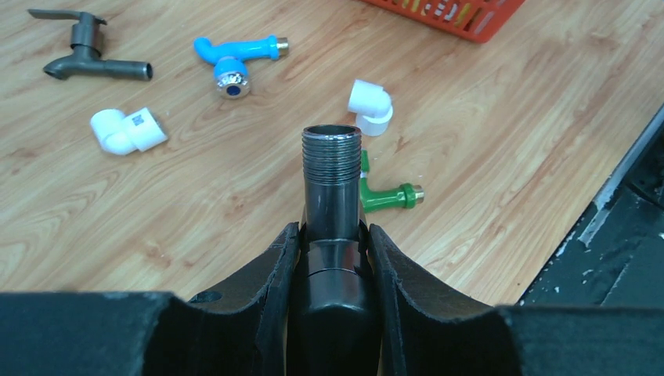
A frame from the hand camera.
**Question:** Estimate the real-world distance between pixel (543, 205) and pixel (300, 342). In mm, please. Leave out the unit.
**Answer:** 384

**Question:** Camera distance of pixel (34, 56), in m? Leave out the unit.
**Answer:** 0.385

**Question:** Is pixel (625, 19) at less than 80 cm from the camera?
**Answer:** yes

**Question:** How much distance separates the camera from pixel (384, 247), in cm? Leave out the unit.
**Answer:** 11.5

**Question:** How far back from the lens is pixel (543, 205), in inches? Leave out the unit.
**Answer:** 15.1

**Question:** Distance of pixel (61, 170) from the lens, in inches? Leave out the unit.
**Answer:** 13.6

